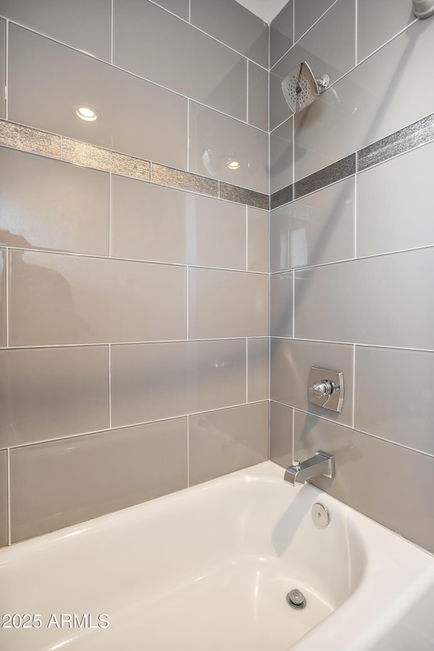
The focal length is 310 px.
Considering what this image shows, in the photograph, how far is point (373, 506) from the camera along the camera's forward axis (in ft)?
3.30

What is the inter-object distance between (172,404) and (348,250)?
0.84m

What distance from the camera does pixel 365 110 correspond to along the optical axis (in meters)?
1.02

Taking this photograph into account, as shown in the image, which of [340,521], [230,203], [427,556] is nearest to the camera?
[427,556]

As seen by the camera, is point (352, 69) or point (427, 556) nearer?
point (427, 556)

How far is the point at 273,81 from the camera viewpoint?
4.55 feet

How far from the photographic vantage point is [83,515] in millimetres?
1013

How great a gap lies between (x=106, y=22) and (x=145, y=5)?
18 cm

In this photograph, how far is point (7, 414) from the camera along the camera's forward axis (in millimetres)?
893

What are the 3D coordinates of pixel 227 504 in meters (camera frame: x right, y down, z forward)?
(0.04, 0.71, 1.22)

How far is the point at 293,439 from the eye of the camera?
51.4 inches

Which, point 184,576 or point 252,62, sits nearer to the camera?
point 184,576

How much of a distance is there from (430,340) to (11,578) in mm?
1334

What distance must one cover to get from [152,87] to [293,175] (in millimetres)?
622

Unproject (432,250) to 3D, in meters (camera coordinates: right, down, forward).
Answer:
(0.59, -0.21, 0.86)

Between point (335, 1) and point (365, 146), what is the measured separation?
1.86 ft

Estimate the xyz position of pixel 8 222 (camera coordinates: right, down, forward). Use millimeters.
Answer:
(-590, -293, 878)

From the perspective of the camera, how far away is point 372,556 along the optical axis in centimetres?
87

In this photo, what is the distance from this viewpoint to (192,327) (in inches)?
47.4

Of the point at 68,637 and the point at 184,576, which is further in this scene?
the point at 184,576

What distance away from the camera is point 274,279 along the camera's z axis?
1.39 meters

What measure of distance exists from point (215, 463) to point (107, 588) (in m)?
0.52

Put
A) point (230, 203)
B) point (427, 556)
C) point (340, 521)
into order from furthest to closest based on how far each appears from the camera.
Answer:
point (230, 203) → point (340, 521) → point (427, 556)
